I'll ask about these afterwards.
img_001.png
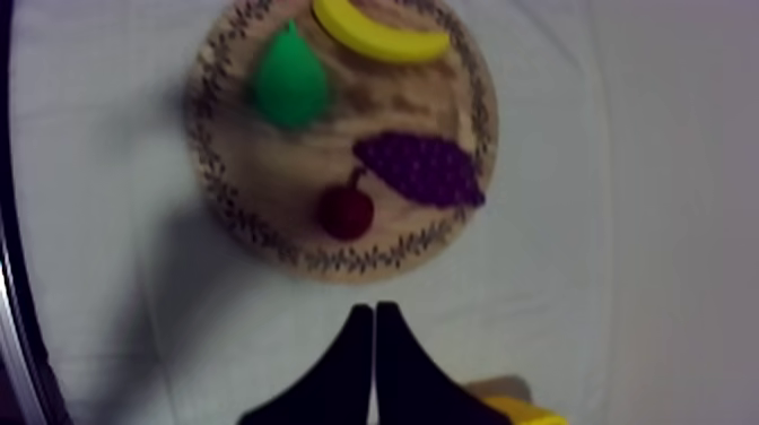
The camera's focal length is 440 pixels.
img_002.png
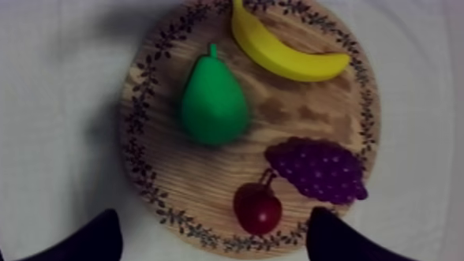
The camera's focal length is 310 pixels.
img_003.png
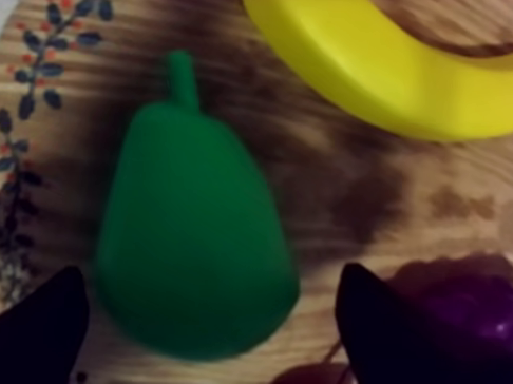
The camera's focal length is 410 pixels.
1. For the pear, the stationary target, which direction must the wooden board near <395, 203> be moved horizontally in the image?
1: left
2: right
1
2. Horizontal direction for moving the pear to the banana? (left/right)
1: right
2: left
1
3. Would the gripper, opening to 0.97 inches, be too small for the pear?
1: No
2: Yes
2
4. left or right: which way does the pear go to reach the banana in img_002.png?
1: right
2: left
1
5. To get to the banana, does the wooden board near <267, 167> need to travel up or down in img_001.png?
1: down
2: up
2
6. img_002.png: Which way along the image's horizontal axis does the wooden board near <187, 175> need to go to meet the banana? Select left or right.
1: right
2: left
1
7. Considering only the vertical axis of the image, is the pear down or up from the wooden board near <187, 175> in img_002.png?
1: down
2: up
2
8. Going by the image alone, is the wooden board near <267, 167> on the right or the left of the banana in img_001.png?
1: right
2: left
2
